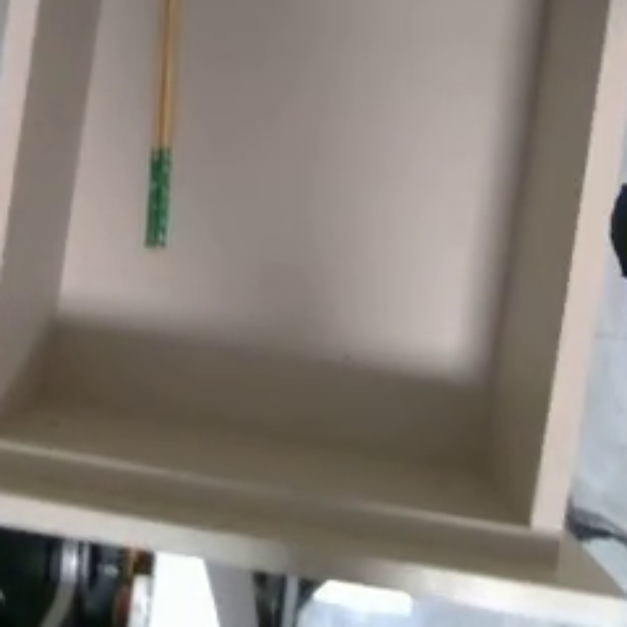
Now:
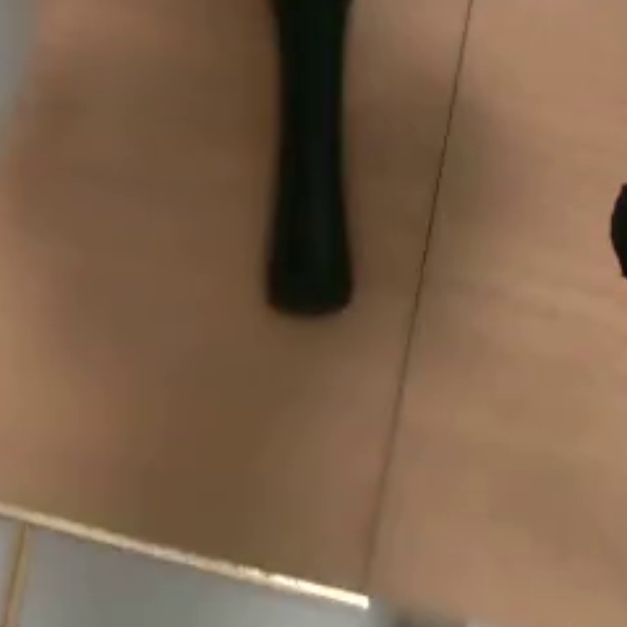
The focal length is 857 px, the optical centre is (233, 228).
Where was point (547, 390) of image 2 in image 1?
out of view
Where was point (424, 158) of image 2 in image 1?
out of view
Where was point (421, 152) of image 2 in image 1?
out of view
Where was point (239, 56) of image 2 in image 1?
out of view
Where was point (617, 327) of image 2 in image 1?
out of view
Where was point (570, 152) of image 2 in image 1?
out of view
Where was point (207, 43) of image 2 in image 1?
out of view
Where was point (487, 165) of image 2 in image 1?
out of view
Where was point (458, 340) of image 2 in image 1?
out of view
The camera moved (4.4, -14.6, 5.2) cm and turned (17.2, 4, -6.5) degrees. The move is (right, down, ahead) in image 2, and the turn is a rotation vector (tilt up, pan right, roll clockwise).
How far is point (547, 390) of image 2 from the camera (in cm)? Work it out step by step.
Match in image 1: out of view, so can't triangulate
Depth by eye ≈ 19.2 cm
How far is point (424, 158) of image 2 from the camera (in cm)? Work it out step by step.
Match in image 1: out of view, so can't triangulate
Depth by eye ≈ 21.1 cm
